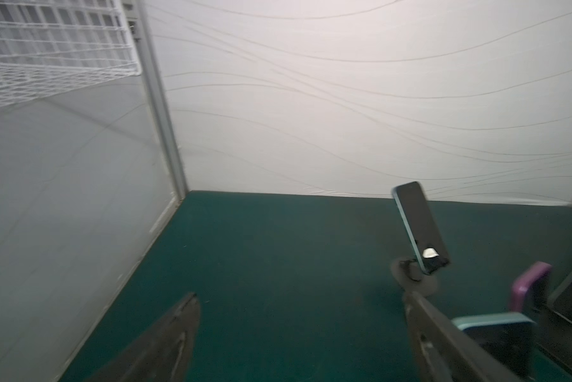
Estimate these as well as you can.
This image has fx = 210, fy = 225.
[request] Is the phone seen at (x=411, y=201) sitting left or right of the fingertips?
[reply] Right.
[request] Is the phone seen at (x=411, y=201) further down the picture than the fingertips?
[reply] No.
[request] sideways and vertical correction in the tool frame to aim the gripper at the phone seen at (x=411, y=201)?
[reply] Right by 20.5 centimetres, down by 11.3 centimetres.
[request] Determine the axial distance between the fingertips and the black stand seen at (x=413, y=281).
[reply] 22.3 centimetres.
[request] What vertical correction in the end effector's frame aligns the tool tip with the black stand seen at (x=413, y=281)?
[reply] Down by 25.2 centimetres.
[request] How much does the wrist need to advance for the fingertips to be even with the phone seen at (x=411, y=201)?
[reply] 26.8 centimetres.
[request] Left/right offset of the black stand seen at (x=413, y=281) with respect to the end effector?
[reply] Right by 22.0 centimetres.
